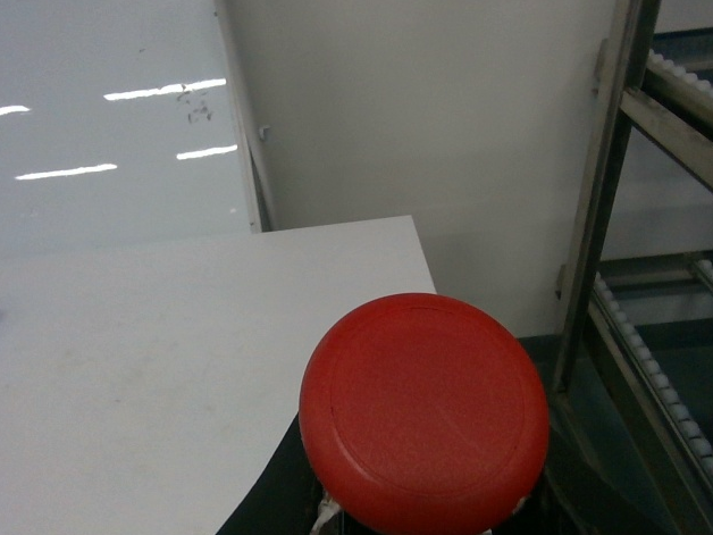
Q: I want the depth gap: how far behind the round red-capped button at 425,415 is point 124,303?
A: Point 124,303 sits 55.0 centimetres further back.
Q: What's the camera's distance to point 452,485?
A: I'd say 5.8 centimetres.
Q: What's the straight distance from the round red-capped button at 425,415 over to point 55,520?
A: Close to 44.0 centimetres.
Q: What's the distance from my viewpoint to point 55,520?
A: That's 37.1 centimetres.
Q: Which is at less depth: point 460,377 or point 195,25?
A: Point 460,377 is closest.
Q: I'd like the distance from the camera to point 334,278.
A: Point 334,278 sits about 60.2 centimetres away.
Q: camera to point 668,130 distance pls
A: Around 67.3 centimetres.
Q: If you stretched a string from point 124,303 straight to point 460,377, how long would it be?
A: Straight line: 63.5 centimetres.
